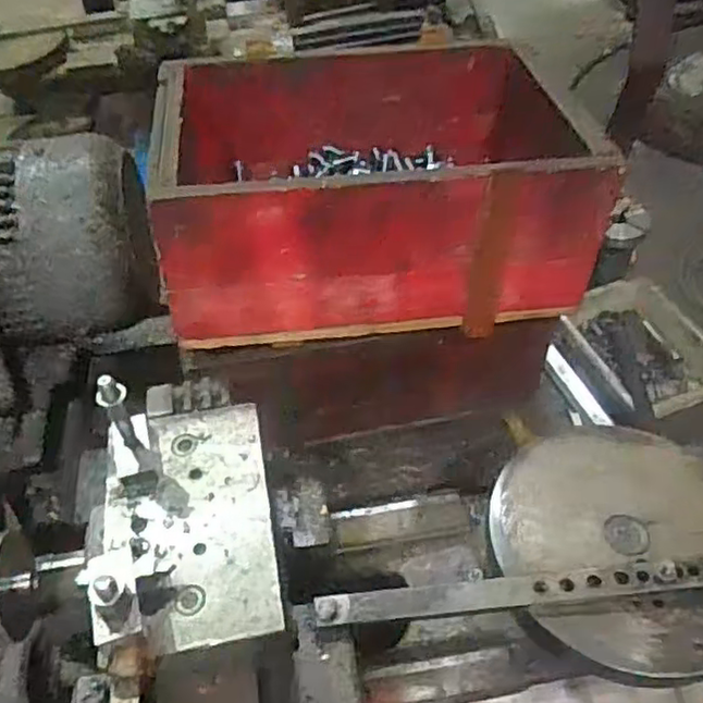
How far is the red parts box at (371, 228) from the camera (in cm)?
63.2
